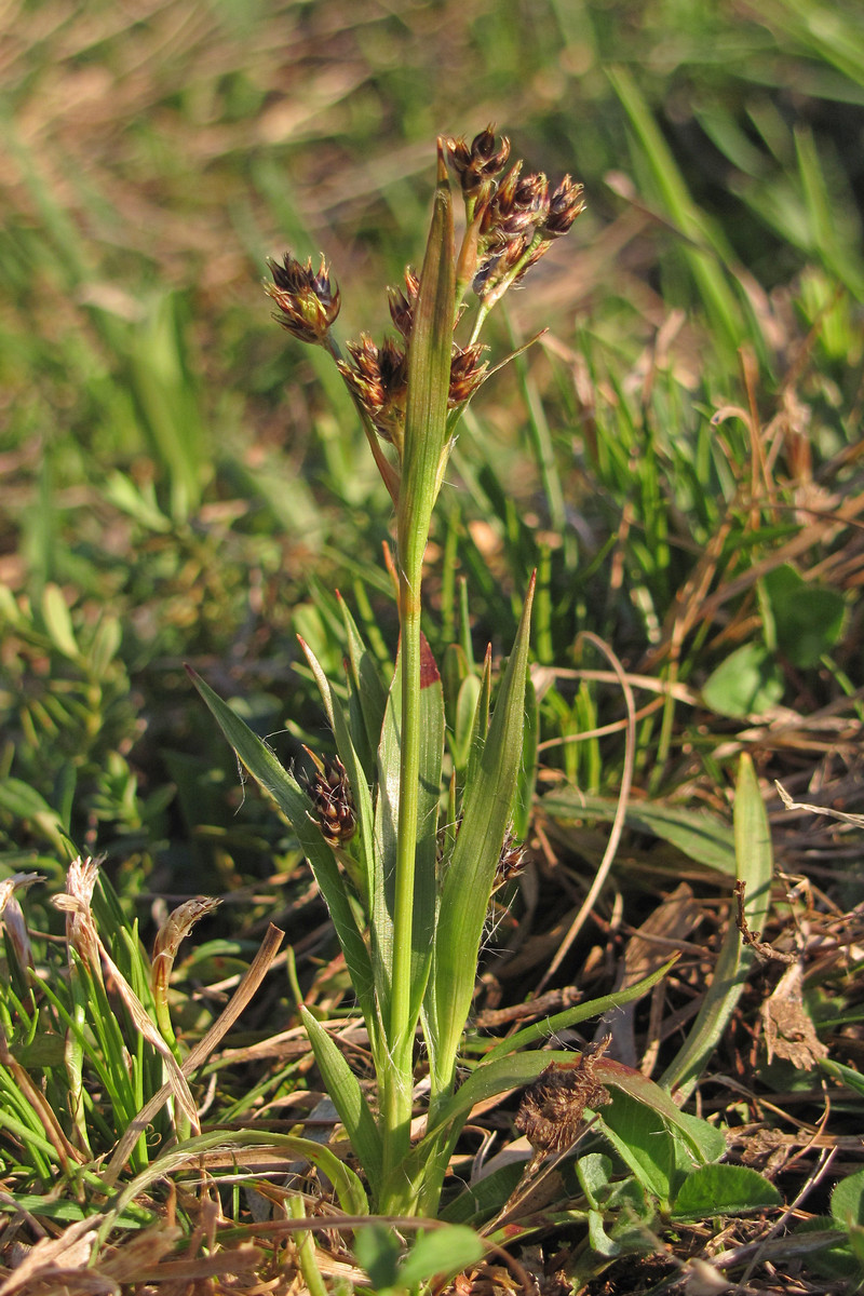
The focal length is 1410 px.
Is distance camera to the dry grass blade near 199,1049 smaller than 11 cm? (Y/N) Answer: N
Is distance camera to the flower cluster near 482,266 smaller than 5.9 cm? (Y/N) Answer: N
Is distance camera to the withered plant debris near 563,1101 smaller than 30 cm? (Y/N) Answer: Y
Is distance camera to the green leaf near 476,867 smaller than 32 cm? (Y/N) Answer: Y
